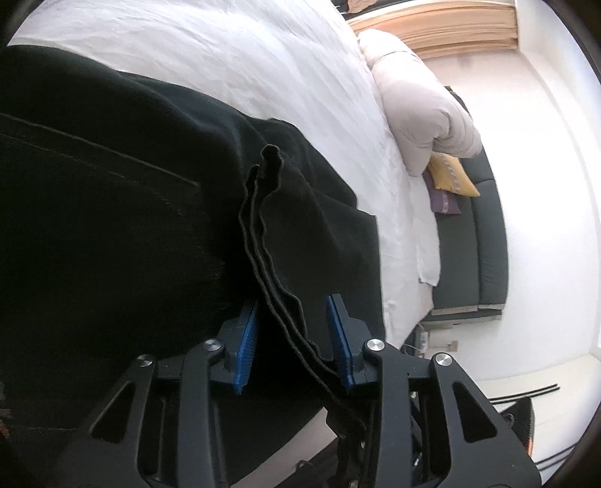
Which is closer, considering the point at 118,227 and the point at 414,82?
the point at 118,227

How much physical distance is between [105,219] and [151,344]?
0.221ft

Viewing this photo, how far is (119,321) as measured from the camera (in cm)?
8.5

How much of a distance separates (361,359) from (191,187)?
0.122 m

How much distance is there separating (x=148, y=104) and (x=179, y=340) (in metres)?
0.130

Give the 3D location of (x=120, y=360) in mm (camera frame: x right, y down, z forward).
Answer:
(-89, 59, 81)

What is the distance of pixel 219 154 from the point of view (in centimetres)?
12.9

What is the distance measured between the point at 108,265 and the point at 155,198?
1.67 inches

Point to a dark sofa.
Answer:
(484, 240)

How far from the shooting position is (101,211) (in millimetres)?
80

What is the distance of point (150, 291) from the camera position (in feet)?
0.324

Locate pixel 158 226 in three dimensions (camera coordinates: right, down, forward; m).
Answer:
(-0.071, -0.009, 0.105)

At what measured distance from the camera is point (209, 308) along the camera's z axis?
0.415ft

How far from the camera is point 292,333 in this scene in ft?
0.365

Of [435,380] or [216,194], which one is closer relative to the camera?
[435,380]

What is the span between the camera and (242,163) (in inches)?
5.82

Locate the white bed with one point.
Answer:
[232, 48]

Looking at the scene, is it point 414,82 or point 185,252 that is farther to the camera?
point 414,82

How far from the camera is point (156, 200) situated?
0.340ft
